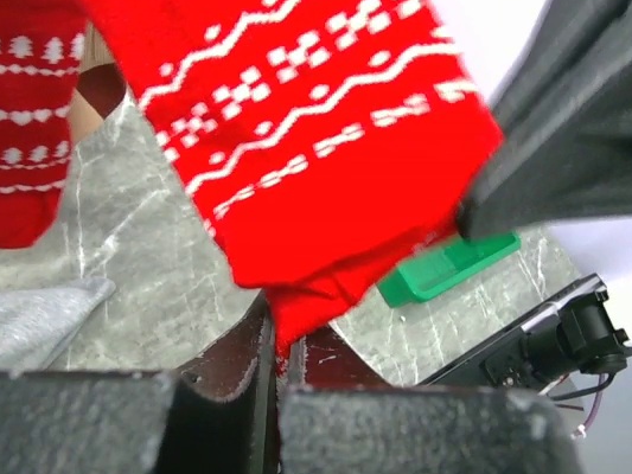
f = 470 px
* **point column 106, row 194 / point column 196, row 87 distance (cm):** 42.3
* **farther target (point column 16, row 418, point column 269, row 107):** point column 269, row 107
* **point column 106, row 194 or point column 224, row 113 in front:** point column 224, row 113
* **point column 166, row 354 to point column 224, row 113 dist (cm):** 36.9
